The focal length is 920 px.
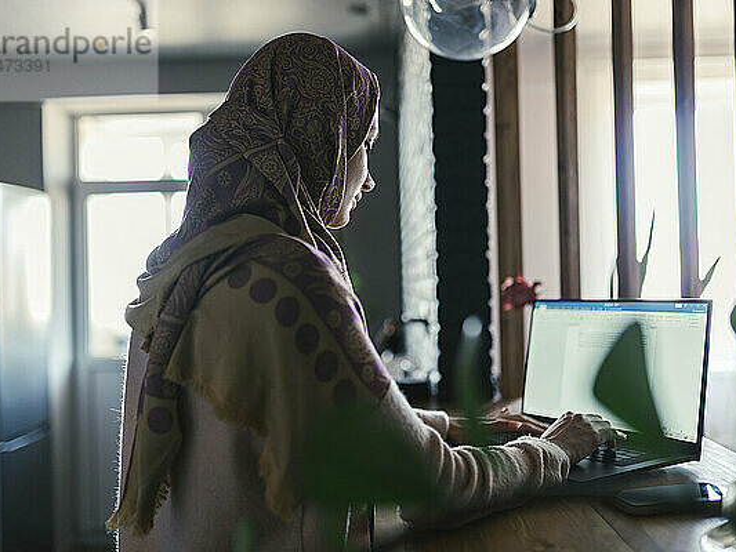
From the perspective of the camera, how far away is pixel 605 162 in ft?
16.1

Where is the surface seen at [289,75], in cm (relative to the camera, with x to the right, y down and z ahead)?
(-11, -28, 128)

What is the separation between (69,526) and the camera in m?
5.17

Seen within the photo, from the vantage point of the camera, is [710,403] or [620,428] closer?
[620,428]

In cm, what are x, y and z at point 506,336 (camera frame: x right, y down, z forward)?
(42, 18, 279)

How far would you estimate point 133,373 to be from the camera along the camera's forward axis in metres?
1.28

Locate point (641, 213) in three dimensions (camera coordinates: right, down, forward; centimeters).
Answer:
(133, -31, 449)

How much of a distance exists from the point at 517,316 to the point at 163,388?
183 centimetres

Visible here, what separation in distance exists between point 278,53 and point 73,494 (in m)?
4.43

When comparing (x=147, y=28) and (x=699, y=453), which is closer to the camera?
(x=699, y=453)

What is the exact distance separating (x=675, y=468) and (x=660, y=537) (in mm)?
399

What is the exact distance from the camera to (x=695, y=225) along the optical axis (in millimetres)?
1886

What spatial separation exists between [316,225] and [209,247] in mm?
220

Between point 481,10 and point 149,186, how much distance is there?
370cm

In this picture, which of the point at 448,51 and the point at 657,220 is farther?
the point at 657,220

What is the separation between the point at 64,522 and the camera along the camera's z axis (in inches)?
202

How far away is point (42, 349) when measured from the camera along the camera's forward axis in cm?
471

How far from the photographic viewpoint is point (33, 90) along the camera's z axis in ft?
16.2

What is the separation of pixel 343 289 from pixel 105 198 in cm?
447

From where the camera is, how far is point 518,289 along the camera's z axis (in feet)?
7.41

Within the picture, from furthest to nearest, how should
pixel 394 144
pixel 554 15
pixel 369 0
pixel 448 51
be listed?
pixel 394 144 > pixel 369 0 > pixel 554 15 > pixel 448 51

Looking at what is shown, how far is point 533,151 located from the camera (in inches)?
197

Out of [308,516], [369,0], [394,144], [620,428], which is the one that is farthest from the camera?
[394,144]
